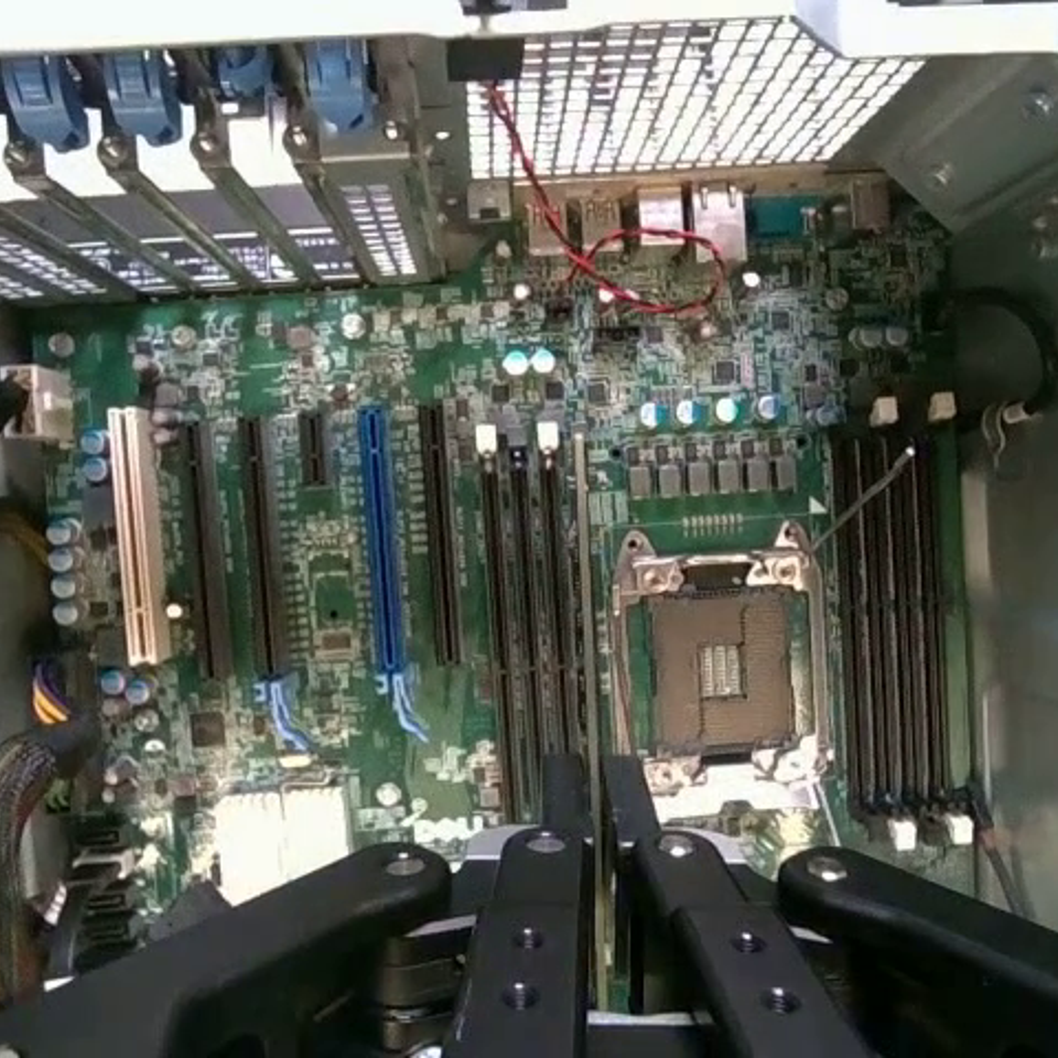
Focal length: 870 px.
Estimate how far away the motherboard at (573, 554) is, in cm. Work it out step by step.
True size ~ 32.1 cm
Opposite edges: (53, 576), (958, 539)
Size in pixels = sqrt((958 - 53)**2 + (576 - 539)**2) = 906 px
Depth = focal length * true size / size in pixels = 870 * 32.1 / 906 = 30.8 cm
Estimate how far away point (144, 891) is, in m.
0.307
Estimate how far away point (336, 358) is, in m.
0.304
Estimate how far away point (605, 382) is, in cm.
30.8
